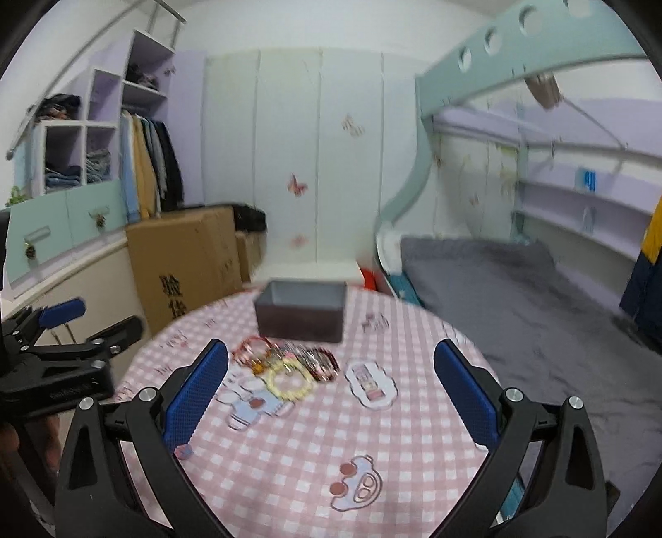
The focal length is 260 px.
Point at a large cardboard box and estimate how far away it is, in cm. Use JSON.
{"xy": [186, 265], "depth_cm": 91.4}
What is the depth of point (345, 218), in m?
1.601
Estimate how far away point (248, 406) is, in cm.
27.4
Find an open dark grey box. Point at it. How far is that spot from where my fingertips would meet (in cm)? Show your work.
Where the fingertips would meet: at (331, 340), depth ~ 12.9 cm
Open dark grey box: at (301, 311), depth ~ 38.2 cm
Ahead = object depth - fingertip depth = 38.2 - 12.9 = 25.3 cm
Right of the fingertips ~ -4.3 cm
Down from the fingertips ~ 2.5 cm
Straight-line distance = sqrt(ahead**2 + right**2 + down**2) = sqrt(25.3**2 + (-4.3)**2 + 2.5**2) = 25.8 cm
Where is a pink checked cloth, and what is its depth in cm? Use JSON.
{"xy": [314, 446], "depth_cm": 22.5}
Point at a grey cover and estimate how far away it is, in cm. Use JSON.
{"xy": [516, 298], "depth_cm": 87.5}
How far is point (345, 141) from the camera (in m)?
1.420
